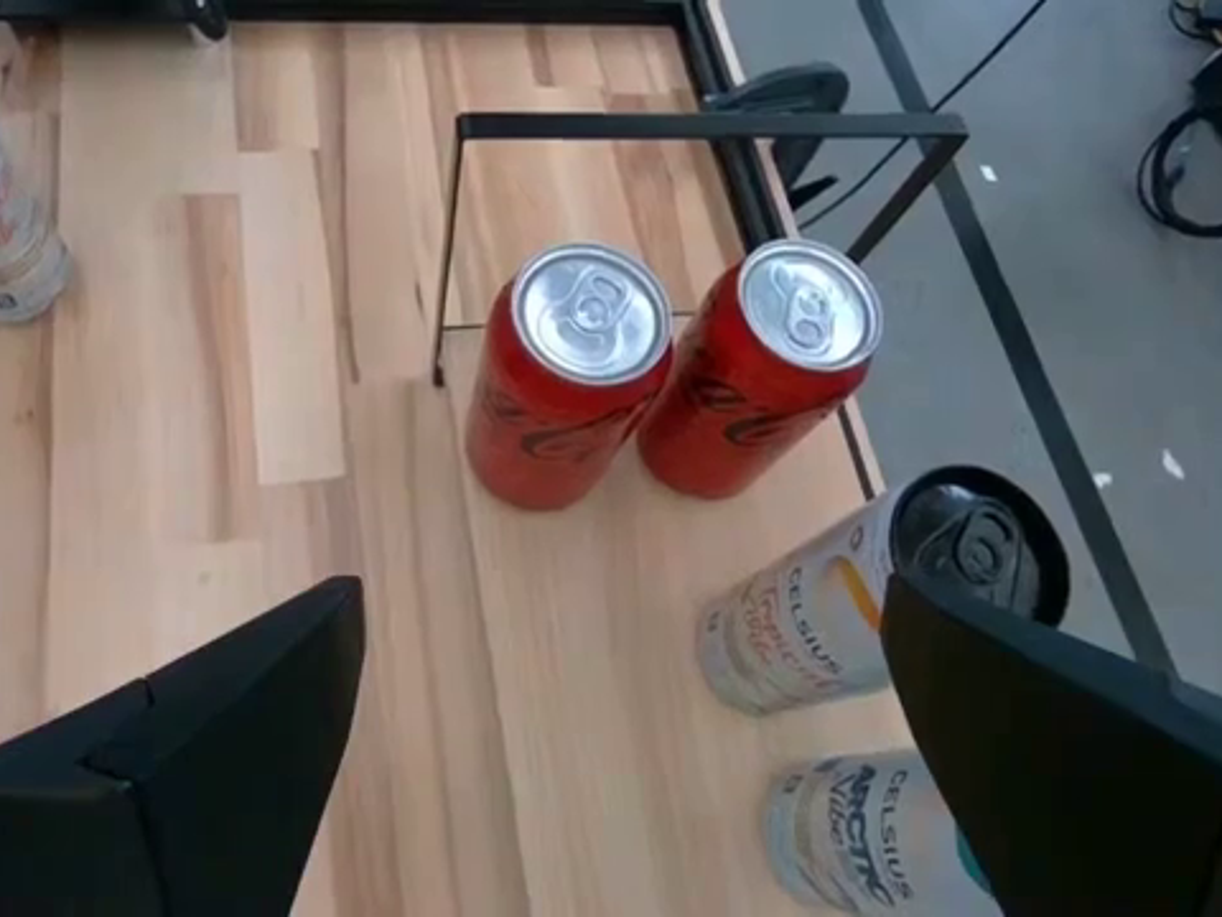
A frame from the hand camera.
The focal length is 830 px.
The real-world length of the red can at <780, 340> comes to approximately 0.124 meters.
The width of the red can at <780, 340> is 0.060 meters.
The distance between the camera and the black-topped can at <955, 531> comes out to 0.232 meters.
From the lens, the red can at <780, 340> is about 0.284 meters away.
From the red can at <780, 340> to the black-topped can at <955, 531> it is 0.088 meters.
